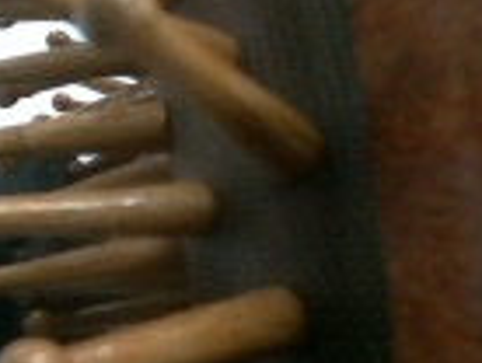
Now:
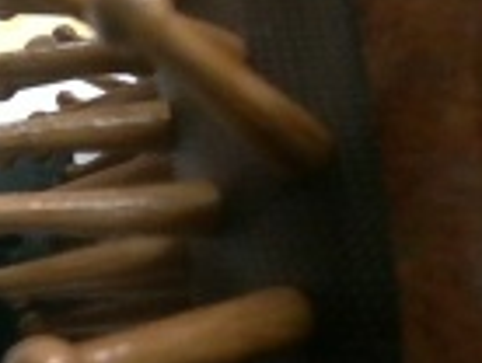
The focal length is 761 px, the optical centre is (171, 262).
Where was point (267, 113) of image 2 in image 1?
moved
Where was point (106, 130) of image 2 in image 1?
moved
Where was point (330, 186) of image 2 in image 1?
on the gripper
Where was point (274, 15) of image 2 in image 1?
on the gripper
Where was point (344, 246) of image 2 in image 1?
on the gripper
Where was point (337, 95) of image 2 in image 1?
on the gripper
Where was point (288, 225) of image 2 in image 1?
on the gripper
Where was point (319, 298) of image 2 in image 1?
on the gripper
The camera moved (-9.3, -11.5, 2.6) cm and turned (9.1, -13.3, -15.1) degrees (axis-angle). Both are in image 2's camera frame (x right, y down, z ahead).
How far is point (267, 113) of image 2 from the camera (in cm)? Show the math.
Same point in image 1: it moved, so can't triangulate
Estimated depth ≈ 6.7 cm
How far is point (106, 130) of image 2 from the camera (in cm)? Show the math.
Same point in image 1: it moved, so can't triangulate
Estimated depth ≈ 8.6 cm
